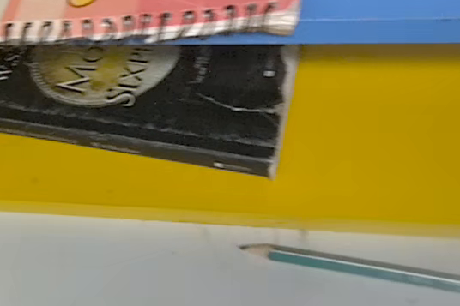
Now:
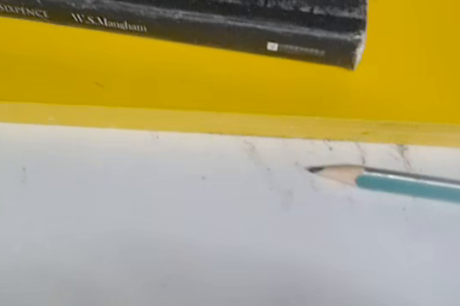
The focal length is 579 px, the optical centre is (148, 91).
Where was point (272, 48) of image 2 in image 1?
[218, 165]
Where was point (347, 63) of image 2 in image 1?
[266, 175]
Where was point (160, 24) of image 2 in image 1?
[148, 149]
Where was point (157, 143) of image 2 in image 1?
[145, 229]
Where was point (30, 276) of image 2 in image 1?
out of view
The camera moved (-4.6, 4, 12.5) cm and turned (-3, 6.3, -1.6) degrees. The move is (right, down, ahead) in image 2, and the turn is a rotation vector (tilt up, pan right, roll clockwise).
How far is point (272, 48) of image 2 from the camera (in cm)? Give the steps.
Same point in image 1: (218, 165)
Lens distortion: small, but non-square pixels can throw off triangulation
Depth ~ 22.8 cm
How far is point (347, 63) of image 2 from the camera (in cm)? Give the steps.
Same point in image 1: (266, 175)
Lens distortion: small, but non-square pixels can throw off triangulation
Depth ~ 22.3 cm
